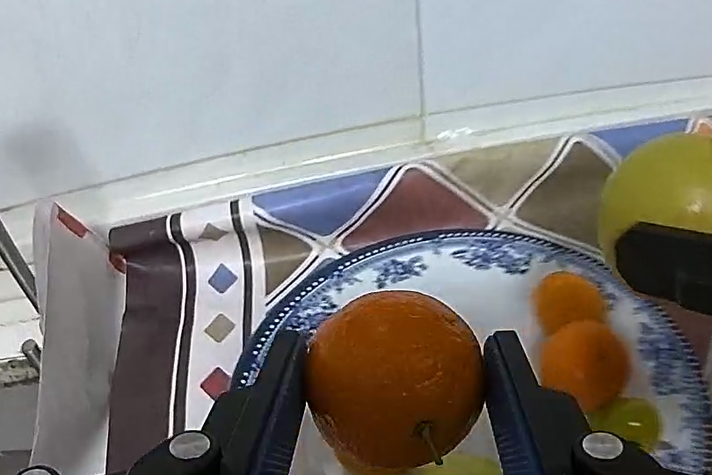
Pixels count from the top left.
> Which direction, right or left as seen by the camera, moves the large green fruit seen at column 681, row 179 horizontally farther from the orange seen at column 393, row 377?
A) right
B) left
A)
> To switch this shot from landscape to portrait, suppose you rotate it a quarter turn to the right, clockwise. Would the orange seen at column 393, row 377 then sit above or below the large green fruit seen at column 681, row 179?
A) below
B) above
B)
